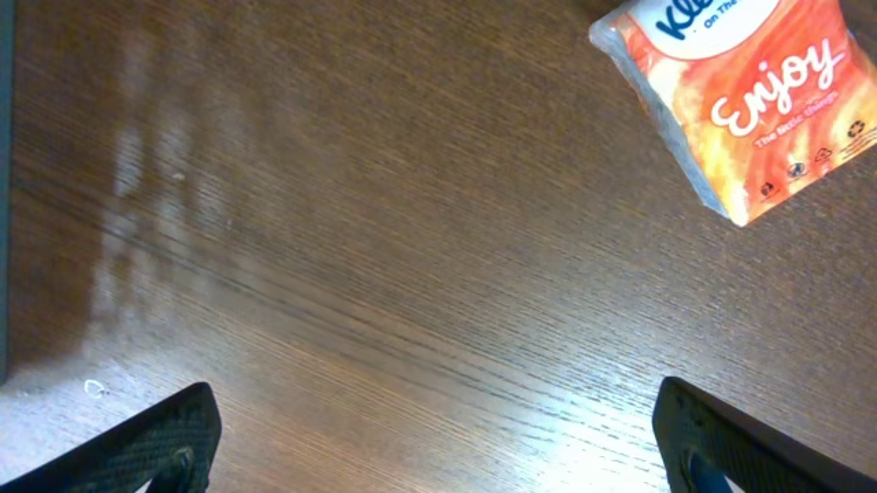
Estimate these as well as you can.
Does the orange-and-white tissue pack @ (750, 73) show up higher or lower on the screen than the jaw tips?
higher

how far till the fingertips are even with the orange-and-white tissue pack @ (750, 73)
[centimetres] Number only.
5.4

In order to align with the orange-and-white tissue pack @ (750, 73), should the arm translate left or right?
right

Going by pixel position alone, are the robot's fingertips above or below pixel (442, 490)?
above

